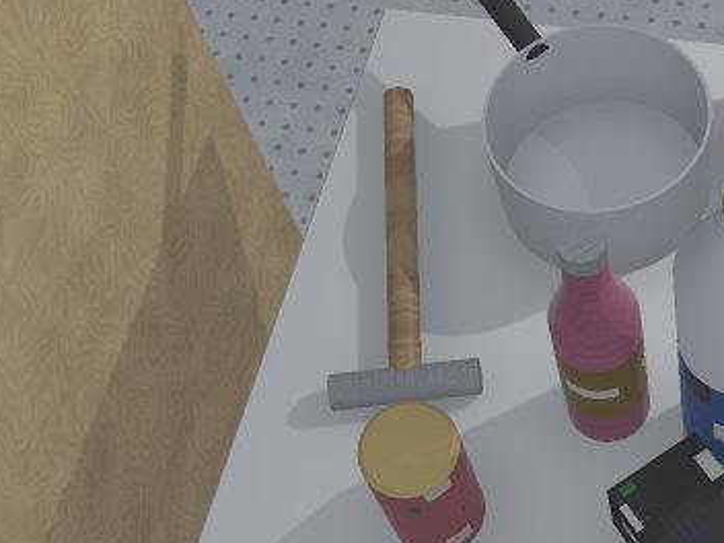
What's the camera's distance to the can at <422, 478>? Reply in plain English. The camera is 0.905 m from the can at <422, 478>.
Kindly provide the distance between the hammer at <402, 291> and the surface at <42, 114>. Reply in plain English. 0.319 m or so.
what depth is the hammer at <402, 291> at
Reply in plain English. Somewhere near 1.088 m.
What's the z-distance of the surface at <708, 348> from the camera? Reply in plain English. Around 0.813 m.
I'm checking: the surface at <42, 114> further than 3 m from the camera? no
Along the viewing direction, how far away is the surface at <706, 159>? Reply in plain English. The surface at <706, 159> sits about 1.033 m away.
